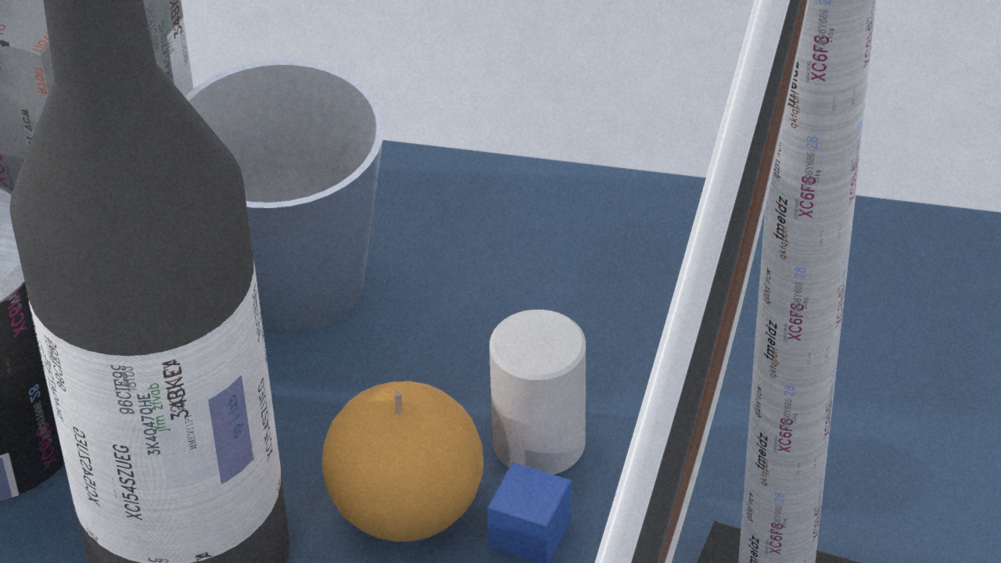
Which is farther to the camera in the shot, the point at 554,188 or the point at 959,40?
the point at 959,40

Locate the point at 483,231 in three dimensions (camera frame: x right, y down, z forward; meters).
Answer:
(-0.007, -0.021, 1.076)

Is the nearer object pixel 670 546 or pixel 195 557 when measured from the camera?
pixel 670 546

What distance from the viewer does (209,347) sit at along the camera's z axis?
83.6cm

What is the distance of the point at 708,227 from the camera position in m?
0.635

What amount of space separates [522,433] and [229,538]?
0.409 feet

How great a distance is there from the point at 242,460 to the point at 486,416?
146 millimetres

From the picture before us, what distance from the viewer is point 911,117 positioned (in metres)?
2.424

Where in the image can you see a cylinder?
[538, 390]

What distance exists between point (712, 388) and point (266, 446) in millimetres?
255

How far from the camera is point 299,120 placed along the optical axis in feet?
3.414

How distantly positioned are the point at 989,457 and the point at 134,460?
1.102 ft

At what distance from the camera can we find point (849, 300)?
104.3cm

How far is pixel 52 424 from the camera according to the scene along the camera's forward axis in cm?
96.5

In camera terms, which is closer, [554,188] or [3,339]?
[3,339]

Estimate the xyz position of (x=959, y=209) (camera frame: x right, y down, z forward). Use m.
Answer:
(0.195, -0.030, 1.079)

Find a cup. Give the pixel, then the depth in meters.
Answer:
(295, 157), 1.052 meters

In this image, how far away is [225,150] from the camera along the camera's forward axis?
32.52 inches

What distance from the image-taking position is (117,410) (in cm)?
84.5
